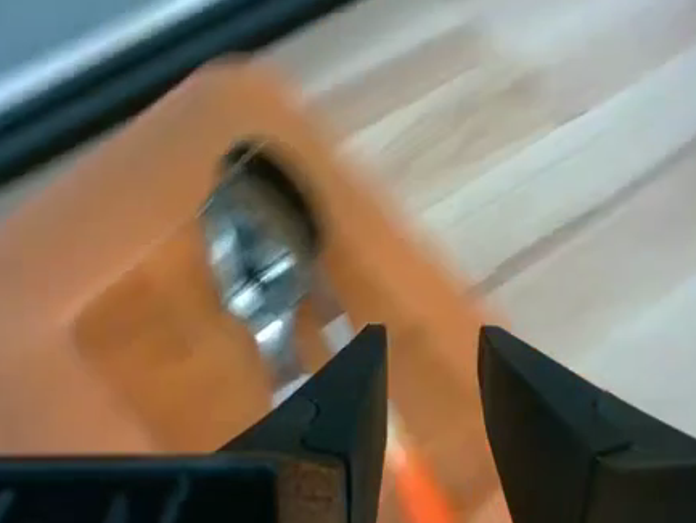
Q1. Find the distance between the orange tray at x=111, y=316 and the camera. Give it in centimeters.
A1. 21.3 centimeters

Q2. Find which of the spot at pixel x=438, y=184 and the spot at pixel x=611, y=417 lies farther from the camera.
A2. the spot at pixel x=438, y=184

Q3. Please determine how far apart the orange tray at x=111, y=316 and the spot at pixel x=611, y=417 are. Give it in centimeters.
A3. 19.5 centimeters

Q4. How far does the spot at pixel x=438, y=184 sit from the spot at pixel x=516, y=164? Give it in centimeters.
A4. 3.6 centimeters

Q5. What distance is the spot at pixel x=376, y=398 from the camera at? Give it in centimeters.
A5. 7.7 centimeters

Q6. Is the spot at pixel x=111, y=47 in excess of 10 centimeters from the lens? (yes/no)
A6. yes

Q7. the depth at the spot at pixel x=429, y=34? Give it in centimeters.
A7. 22.8 centimeters

Q8. Is the gap between the camera and the spot at pixel x=516, y=164 smaller than 10 centimeters? (yes/no)
A8. no

